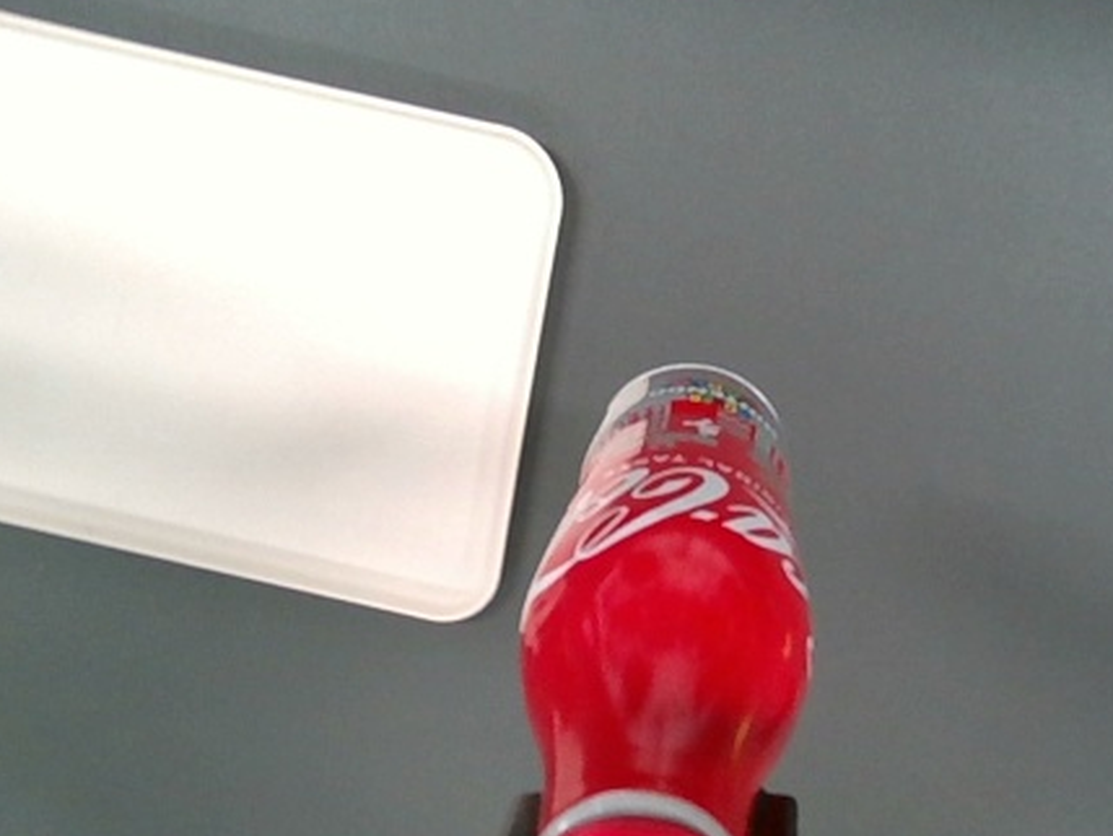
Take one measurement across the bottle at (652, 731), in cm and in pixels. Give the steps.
Physical size ≈ 4.0 cm
Opposite edges: (531, 724), (788, 739)
Apparent size = √((788 − 531)² + (739 − 724)²) = 257 px
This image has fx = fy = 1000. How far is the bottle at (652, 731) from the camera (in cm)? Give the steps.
Depth = focal length × physical size ÷ apparent size = 1000 × 4.0 ÷ 257 = 15.6 cm
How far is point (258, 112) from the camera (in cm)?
50.4
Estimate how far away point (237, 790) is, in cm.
61.4
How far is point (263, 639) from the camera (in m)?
0.585
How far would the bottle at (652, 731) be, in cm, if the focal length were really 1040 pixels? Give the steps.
Depth = focal length × physical size ÷ apparent size = 1040 × 4.0 ÷ 257 = 16.2 cm
